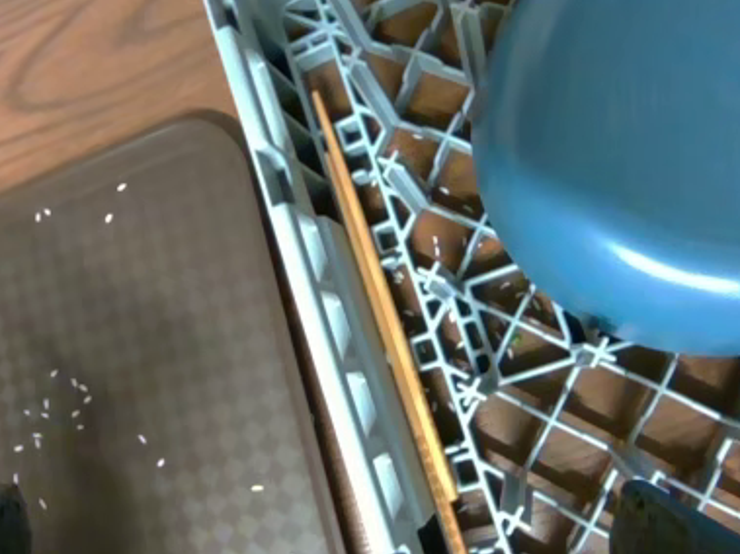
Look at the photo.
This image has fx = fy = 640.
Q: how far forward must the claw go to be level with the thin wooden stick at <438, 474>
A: 187 mm
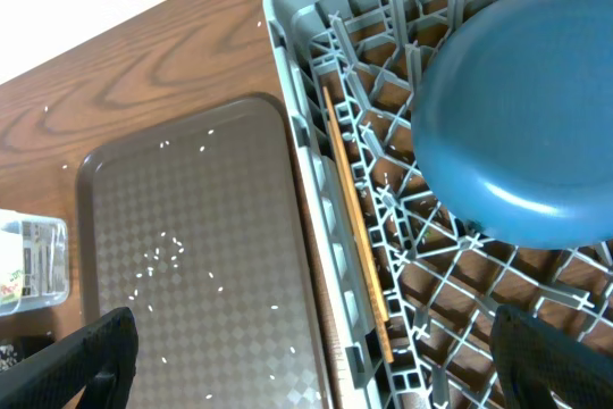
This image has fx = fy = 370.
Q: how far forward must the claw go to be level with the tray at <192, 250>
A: 295 mm
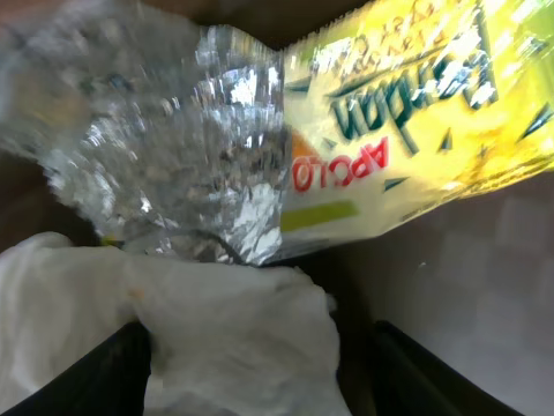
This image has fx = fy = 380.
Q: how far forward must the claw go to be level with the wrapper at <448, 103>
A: 24 mm
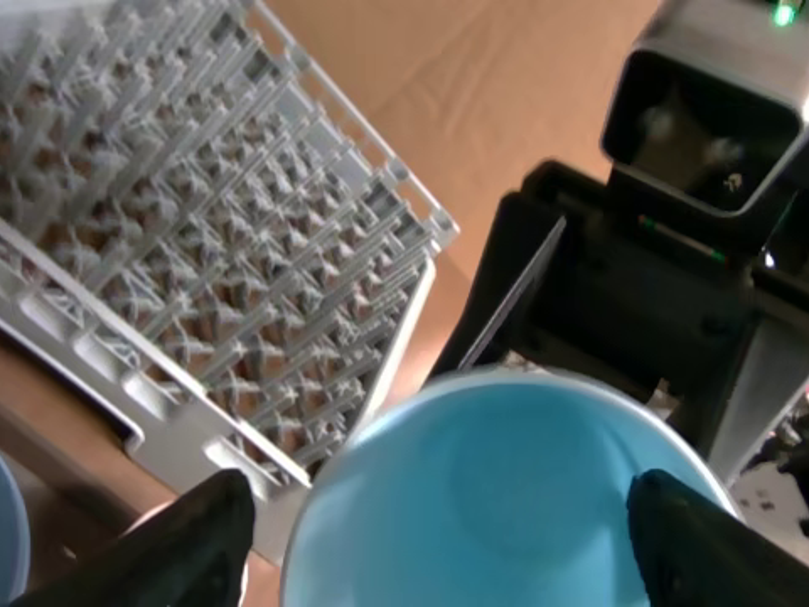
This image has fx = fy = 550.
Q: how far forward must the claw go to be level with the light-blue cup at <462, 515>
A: 10 mm
